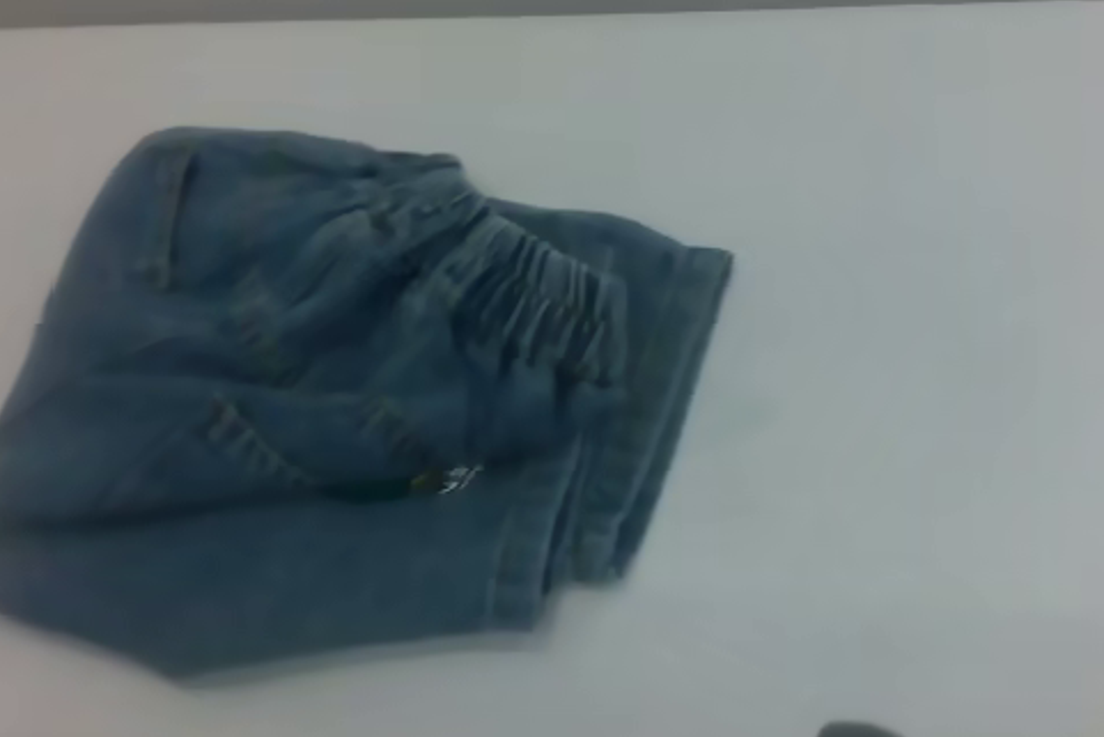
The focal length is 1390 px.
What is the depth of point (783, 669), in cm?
46.8
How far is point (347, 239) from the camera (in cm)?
54.0
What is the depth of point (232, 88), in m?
0.724
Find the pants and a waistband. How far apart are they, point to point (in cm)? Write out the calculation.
Pants: at (322, 412), depth ≈ 50.2 cm
Waistband: at (529, 297), depth ≈ 52.7 cm
Gap across the image ≈ 8.5 cm
Depth gap = 52.7 - 50.2 = 2.5 cm
Straight-line distance = √(gap across the image² + depth gap²) = √(8.5² + 2.5²) = 8.9 cm
